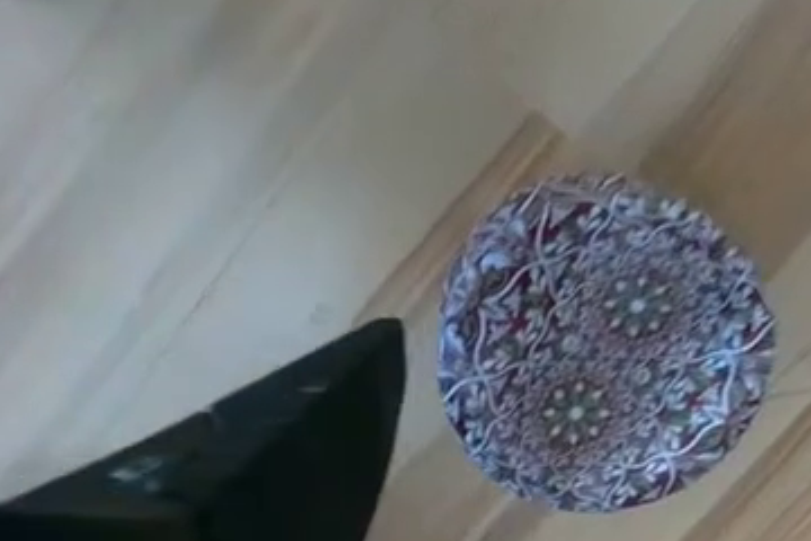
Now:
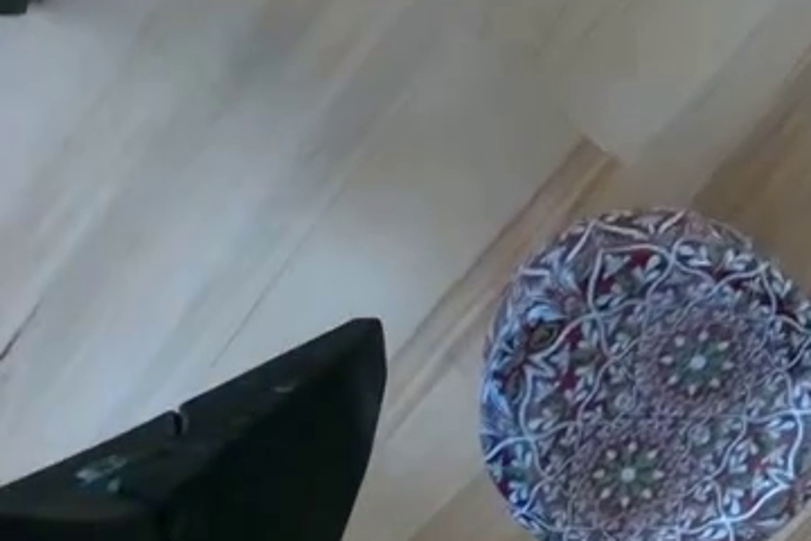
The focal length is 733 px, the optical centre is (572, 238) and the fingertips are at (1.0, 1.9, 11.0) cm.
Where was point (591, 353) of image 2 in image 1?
[539, 297]
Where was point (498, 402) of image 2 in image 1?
[454, 344]
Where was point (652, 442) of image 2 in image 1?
[597, 383]
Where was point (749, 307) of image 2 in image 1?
[682, 253]
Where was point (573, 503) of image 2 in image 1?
[525, 441]
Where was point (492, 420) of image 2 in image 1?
[449, 363]
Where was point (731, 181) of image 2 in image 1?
[668, 153]
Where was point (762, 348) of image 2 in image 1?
[695, 292]
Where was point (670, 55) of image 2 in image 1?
[610, 36]
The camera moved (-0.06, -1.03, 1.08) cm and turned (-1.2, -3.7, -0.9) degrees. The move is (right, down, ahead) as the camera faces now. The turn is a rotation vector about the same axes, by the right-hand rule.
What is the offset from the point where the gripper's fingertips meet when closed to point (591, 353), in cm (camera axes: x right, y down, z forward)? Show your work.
Match in image 1: (539, 297)
Lens distortion: small
With the camera's turn undone = (539, 297) rotated by (1.2, 3.7, 0.9) degrees = (586, 281)
Shift in y = 281 - 353 = -72 px
Pixels from centre = 281 - 238 = 43 px
Depth = (focal length * move down - pixels from centre * move ahead) / shift = (733 * (-1.03) - 43 * 1.08) / (-72) = (-754.99 - 46.44) / (-72) = -801.43 / (-72) = 11.1 cm
Right of the camera = (x - centre x) * depth / focal length = (591 - 572) * 11.1 / 733 = 0.3 cm
Down from the camera = (y - centre y) * depth / focal length = (353 - 238) * 11.1 / 733 = 1.7 cm
From the fingertips = (right, down, depth) - fingertips = (0.3, 1.7, 11.1) - (1.0, 1.9, 11.0) = (-0.7, -0.2, 0.1) cm
Is that point where the fingertips would close? yes
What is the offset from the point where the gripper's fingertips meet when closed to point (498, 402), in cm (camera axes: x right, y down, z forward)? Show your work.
Match in image 1: (454, 344)
Lens distortion: small
With the camera's turn undone = (454, 344) rotated by (1.2, 3.7, 0.9) degrees = (501, 326)
Shift in y = 326 - 402 = -76 px
Pixels from centre = 326 - 238 = 88 px
Depth = (focal length * move down - pixels from centre * move ahead) / shift = (733 * (-1.03) - 88 * 1.08) / (-76) = (-754.99 - 95.04) / (-76) = -850.03 / (-76) = 11.2 cm
Right of the camera = (x - centre x) * depth / focal length = (498 - 572) * 11.2 / 733 = -1.1 cm
Down from the camera = (y - centre y) * depth / focal length = (402 - 238) * 11.2 / 733 = 2.5 cm
From the fingertips = (right, down, depth) - fingertips = (-1.1, 2.5, 11.2) - (1.0, 1.9, 11.0) = (-2.1, 0.6, 0.2) cm
Is that point where the fingertips would close? maybe
